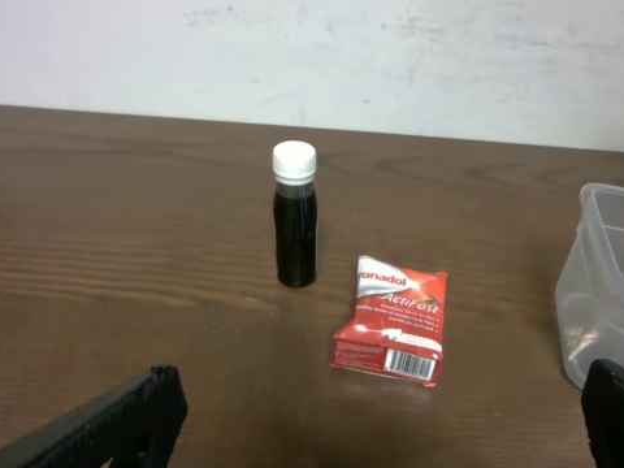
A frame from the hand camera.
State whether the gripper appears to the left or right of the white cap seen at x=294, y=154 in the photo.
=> right
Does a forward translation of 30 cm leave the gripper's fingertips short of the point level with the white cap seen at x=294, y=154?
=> Nope.
